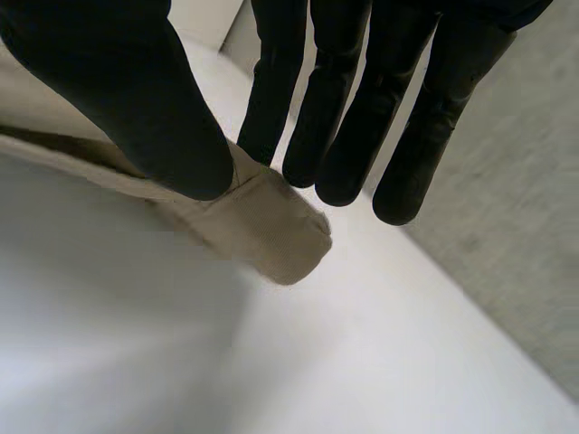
**What's the depth to the surface at (304, 336)?**
12.7 inches.

**From this vantage point, how far off is the surface at (436, 272)?**
24.9 inches.

**How far from the surface at (304, 336) is the surface at (517, 53)?**
22.3 inches.

**Find the real distance, not the image one, between the surface at (436, 272) and the surface at (388, 149).**
9.9 inches.

**I'd like to know which is nearer the camera: the surface at (517, 53) or the surface at (213, 92).**
The surface at (517, 53).

**Tell me which of the surface at (388, 149) and the surface at (488, 123) is more distant from the lens.**
The surface at (388, 149).

